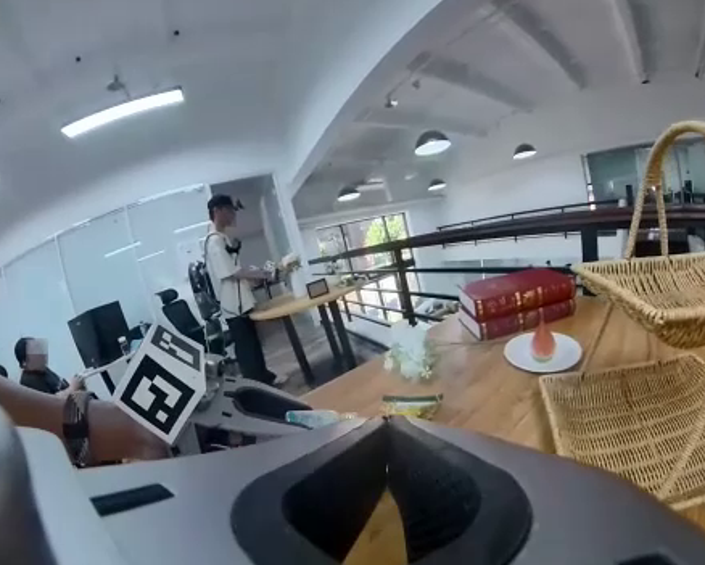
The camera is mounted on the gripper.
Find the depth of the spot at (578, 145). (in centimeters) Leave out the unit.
335.3
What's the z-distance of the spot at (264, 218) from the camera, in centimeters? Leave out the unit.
373.4
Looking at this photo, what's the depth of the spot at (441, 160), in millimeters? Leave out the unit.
5646
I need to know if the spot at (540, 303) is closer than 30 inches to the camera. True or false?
True
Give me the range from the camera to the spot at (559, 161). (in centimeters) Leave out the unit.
380.6
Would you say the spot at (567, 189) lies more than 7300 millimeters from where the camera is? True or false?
False
